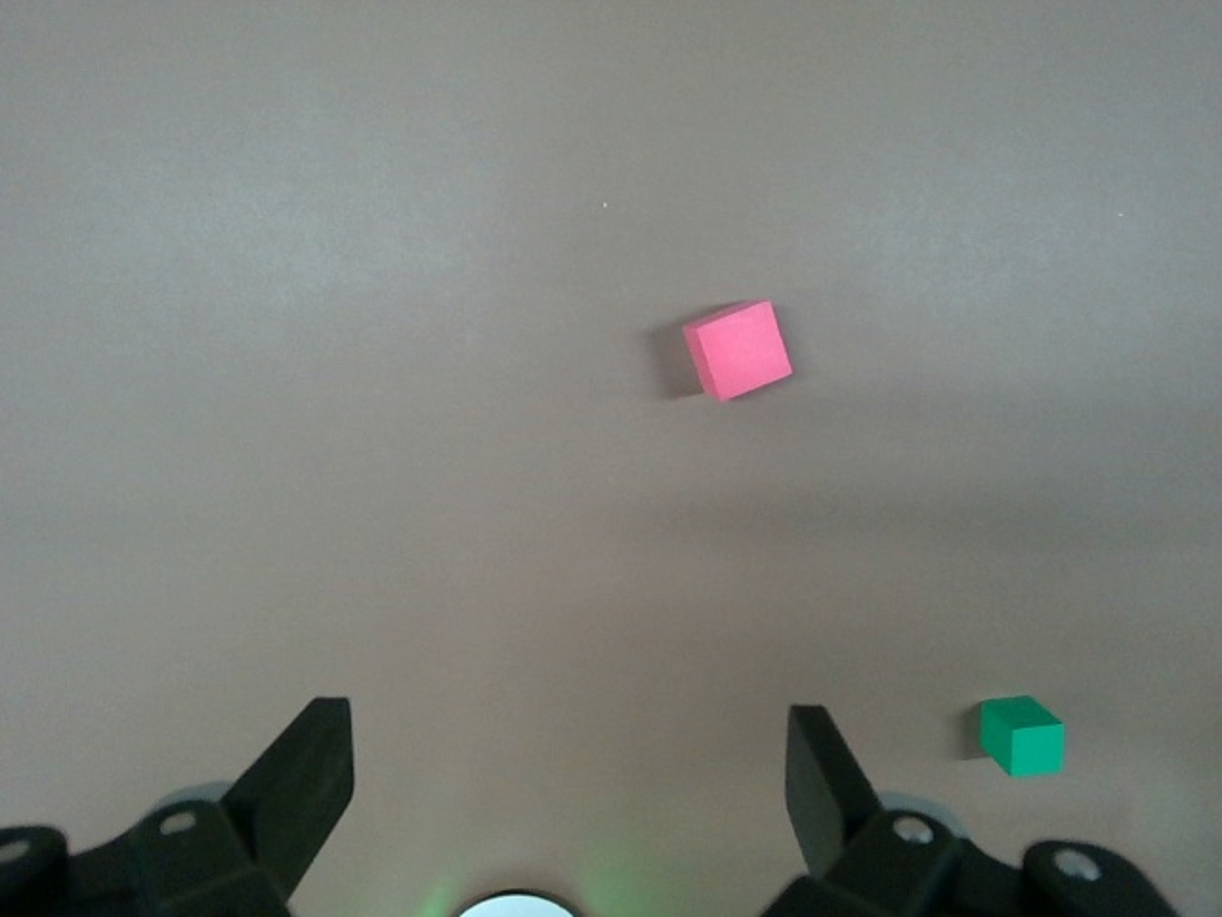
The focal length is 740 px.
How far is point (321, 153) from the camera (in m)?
0.558
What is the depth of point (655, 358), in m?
0.612
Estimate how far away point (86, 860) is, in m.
0.103
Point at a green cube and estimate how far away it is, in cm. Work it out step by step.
Pixel: (1020, 734)
Edges: (1022, 696), (1022, 776)
Apparent size = 776 − 696 = 80 px
Actual size ≈ 7.3 cm
Distance from the camera = focal length × actual size ÷ apparent size = 740 × 7.3 ÷ 80 = 67.5 cm
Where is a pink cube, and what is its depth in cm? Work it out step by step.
Pixel: (736, 344)
Edges: (696, 363), (780, 336)
Apparent size = √((780 − 696)² + (363 − 336)²) = 88 px
Actual size ≈ 6.6 cm
Distance from the camera = focal length × actual size ÷ apparent size = 740 × 6.6 ÷ 88 = 55.5 cm
